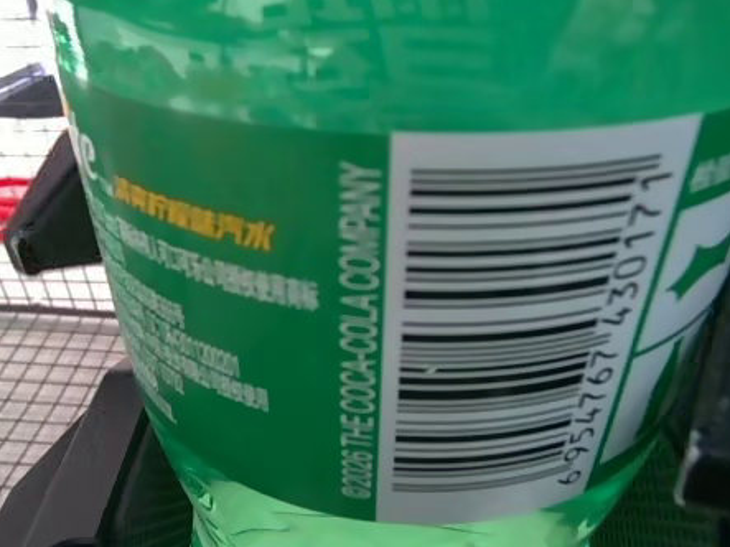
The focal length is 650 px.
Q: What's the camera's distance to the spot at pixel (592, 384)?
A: The spot at pixel (592, 384) sits about 0.059 meters away.
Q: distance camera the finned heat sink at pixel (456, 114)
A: I'd need a view that shows the finned heat sink, and this one doesn't.
